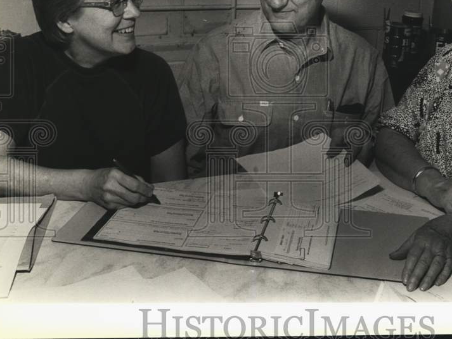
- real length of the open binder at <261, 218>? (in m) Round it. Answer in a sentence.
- From one end to the other, the open binder at <261, 218> is roughly 0.5m.
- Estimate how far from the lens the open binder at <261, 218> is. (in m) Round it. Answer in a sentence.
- The range from the camera to the open binder at <261, 218> is 1.3m.
